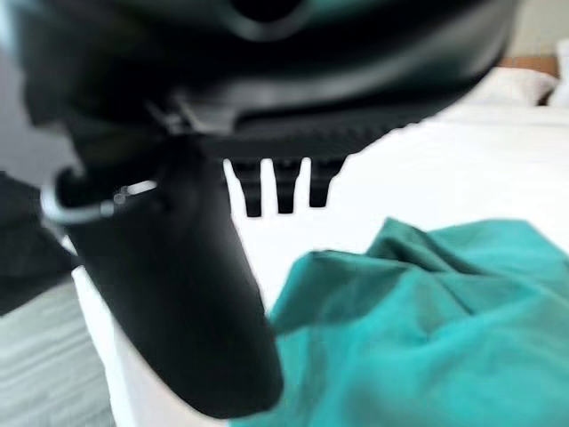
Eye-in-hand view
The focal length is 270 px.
Under 13 centimetres from the camera, the point at (x=429, y=273)? Answer yes or no.
No
Tell me how far it is between the point at (x=489, y=306) and the point at (x=163, y=217).
Looks like 16.4 centimetres.
I'd like the distance from the camera to the point at (x=163, y=217).
Roughly 5.8 centimetres from the viewpoint.
Which has the lower depth value, the point at (x=489, y=306) or the point at (x=56, y=80)?
I'd say the point at (x=56, y=80).
